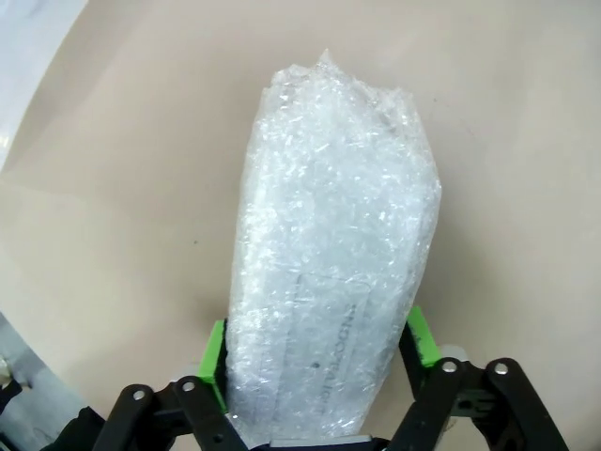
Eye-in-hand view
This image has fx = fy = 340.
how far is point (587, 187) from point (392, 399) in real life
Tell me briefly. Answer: Just about 18 centimeters.
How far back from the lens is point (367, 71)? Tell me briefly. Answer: 14 centimeters.
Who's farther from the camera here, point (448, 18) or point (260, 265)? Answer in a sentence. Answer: Point (448, 18) is further.
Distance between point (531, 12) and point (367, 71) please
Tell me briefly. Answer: Around 10 centimeters, point to point.
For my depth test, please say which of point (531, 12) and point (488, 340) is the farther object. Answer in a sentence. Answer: That's point (488, 340).
